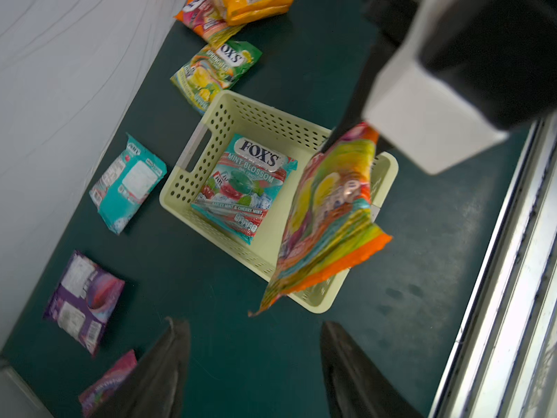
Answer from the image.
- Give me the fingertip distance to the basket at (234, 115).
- 0.389 meters
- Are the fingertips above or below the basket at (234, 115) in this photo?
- below
